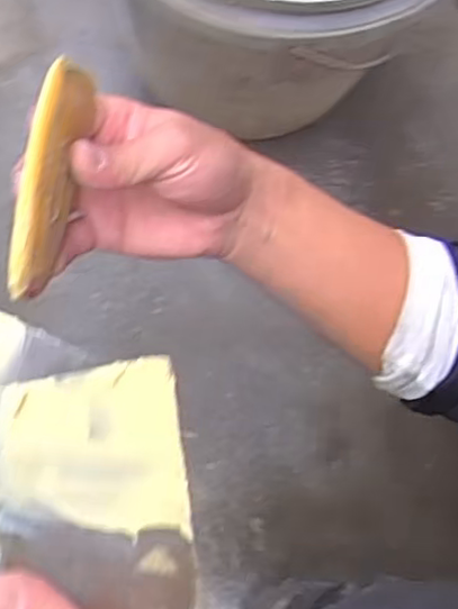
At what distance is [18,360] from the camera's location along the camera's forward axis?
12.50 inches

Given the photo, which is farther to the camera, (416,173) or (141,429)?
(416,173)

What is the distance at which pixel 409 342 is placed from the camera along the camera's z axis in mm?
420

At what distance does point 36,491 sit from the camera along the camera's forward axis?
0.928 ft

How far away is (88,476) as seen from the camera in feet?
0.943

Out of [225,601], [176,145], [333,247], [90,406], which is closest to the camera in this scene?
[90,406]

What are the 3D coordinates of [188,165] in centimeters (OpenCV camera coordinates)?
(-1.8, -6.4, 34.0)

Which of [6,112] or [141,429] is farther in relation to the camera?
[6,112]

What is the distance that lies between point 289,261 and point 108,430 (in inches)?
6.22

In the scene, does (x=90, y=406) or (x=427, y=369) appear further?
(x=427, y=369)

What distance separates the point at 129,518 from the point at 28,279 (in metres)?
0.100

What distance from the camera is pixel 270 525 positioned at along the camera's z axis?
805 mm

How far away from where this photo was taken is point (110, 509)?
0.962 ft

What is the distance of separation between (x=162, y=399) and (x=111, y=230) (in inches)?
4.75

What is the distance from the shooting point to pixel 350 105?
82.4cm

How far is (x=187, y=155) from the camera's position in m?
0.339

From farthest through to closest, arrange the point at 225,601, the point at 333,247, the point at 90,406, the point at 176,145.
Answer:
the point at 225,601, the point at 333,247, the point at 176,145, the point at 90,406

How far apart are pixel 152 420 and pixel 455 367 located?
0.202m

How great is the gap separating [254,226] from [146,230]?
0.187 feet

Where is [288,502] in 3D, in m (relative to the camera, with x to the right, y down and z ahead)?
(0.058, 0.198, 0.810)

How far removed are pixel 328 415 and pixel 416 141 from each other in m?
0.314

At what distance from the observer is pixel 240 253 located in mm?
399

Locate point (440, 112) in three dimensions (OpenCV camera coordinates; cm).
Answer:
(23.5, -21.5, 84.5)
